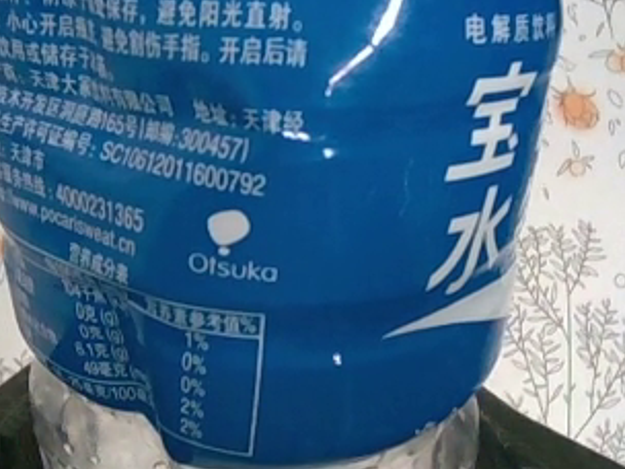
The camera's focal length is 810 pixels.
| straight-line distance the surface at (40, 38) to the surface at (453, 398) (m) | 0.052 |
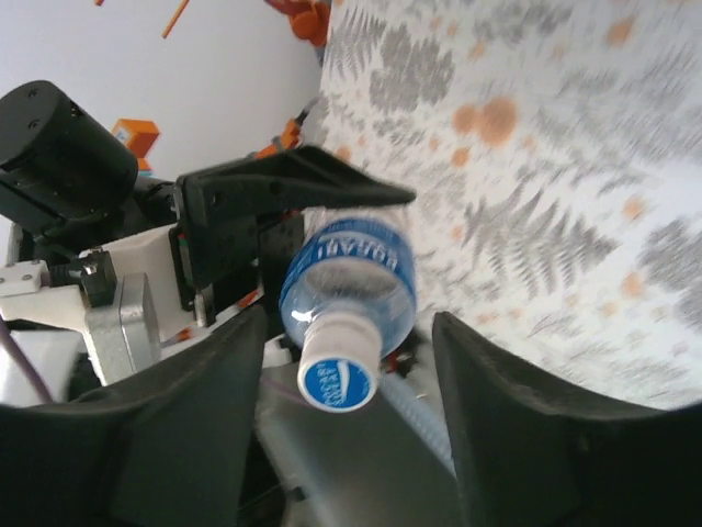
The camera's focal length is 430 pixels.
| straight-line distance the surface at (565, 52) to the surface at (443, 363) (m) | 0.342 |
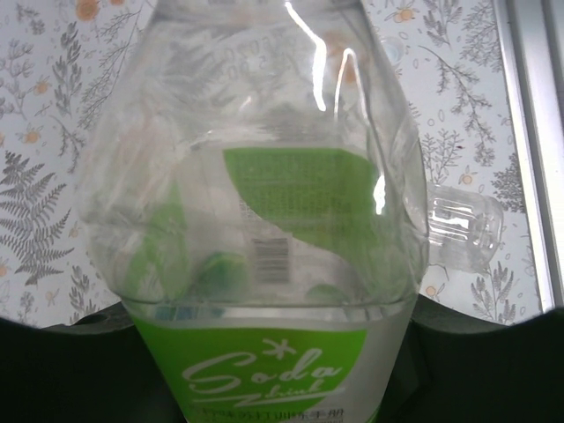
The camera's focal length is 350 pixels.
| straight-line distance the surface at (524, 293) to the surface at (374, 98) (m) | 0.223 |
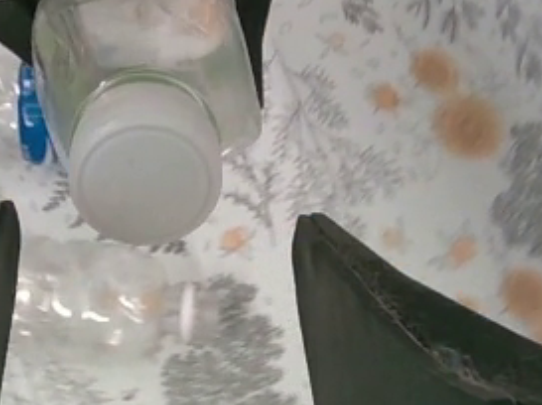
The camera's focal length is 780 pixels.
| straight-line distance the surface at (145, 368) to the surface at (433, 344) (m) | 0.374 |
